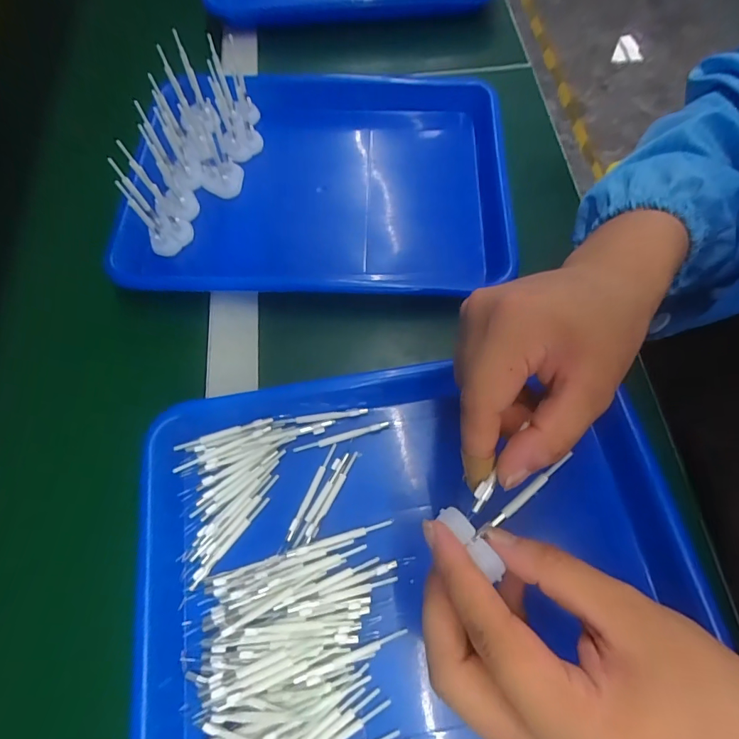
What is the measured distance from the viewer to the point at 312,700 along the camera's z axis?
0.249 m

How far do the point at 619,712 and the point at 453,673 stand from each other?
0.060m

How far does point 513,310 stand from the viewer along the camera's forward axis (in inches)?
8.03

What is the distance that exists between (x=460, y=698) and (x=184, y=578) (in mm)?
184

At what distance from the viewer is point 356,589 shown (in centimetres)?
27.7

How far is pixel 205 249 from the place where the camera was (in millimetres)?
382

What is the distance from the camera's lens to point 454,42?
511mm

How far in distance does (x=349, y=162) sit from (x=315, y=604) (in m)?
0.377

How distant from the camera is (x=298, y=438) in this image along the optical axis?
0.315 metres

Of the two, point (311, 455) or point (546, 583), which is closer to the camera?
point (546, 583)

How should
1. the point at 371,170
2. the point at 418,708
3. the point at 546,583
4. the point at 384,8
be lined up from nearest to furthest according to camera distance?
the point at 546,583 → the point at 418,708 → the point at 371,170 → the point at 384,8

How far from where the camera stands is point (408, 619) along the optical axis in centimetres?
27.3

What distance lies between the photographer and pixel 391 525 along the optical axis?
0.295m

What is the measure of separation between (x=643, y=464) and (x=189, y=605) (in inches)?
11.97

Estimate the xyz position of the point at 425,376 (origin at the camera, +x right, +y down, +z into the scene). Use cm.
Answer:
(4.0, 0.5, 31.4)

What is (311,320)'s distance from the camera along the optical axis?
1.201ft

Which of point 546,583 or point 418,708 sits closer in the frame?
point 546,583

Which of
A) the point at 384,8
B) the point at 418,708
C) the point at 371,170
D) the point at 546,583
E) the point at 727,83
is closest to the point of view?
the point at 546,583

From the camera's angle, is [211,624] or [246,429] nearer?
[211,624]

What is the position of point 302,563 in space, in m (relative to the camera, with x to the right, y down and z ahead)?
(-0.042, 0.122, 0.278)

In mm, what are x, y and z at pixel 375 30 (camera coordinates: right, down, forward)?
(7, -399, 517)

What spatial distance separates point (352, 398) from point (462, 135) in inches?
12.04

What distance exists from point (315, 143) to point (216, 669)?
1.454 ft
